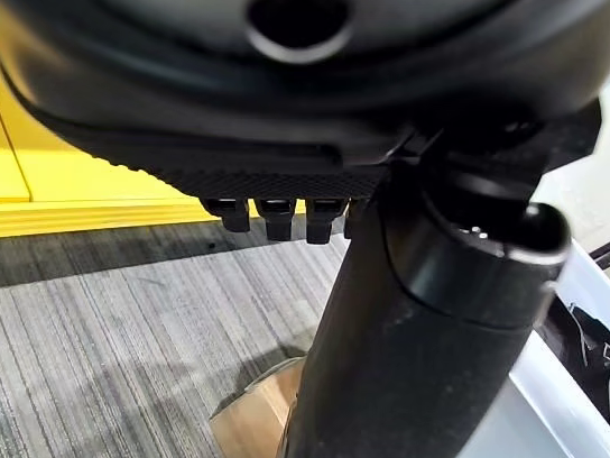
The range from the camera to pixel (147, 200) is 0.46 m.
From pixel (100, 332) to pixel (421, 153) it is 0.53 m.
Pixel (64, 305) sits 0.46 m from the camera.
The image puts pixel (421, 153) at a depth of 0.06 m.
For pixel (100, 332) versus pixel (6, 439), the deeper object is pixel (100, 332).
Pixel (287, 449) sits 0.09 m from the camera.
